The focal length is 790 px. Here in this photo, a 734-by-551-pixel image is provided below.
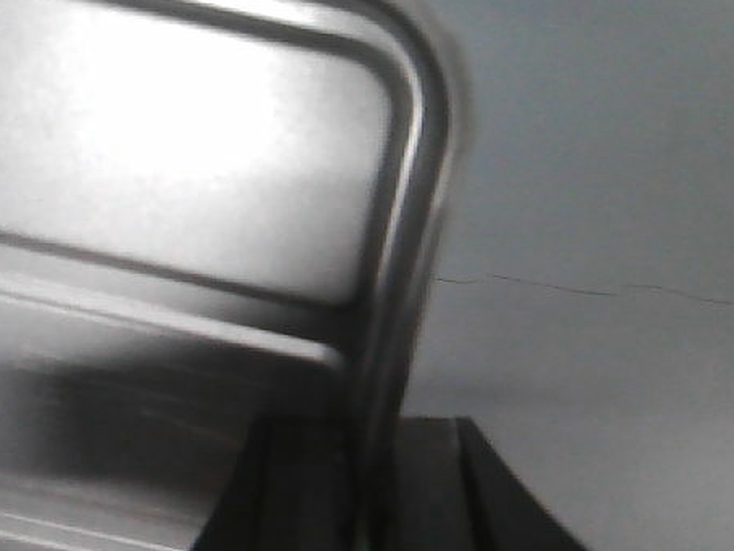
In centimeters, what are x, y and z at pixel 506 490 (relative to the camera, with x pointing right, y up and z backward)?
(1.6, -2.5, -9.3)

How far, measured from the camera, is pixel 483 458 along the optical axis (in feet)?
0.331

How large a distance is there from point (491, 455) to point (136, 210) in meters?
0.062

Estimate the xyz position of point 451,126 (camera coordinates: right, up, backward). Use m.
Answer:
(0.011, 0.020, -0.107)

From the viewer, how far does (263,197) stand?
0.380 ft

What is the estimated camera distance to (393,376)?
112 millimetres

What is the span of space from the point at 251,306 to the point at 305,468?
0.030 m

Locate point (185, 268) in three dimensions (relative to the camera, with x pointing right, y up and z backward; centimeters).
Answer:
(-2.8, 0.1, -12.0)

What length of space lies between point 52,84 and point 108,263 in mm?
27

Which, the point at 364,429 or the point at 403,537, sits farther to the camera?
the point at 364,429

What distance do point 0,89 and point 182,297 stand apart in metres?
0.040

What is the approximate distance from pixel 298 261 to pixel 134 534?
0.183 ft

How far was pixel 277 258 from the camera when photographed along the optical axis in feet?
0.388

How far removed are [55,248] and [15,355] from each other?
1.8 cm

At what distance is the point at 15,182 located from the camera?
11.7cm

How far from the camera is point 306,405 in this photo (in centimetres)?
11.7

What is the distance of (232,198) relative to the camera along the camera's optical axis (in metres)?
0.117

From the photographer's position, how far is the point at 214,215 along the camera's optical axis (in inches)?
4.62

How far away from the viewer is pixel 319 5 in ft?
0.340

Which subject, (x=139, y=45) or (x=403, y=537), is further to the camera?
(x=139, y=45)
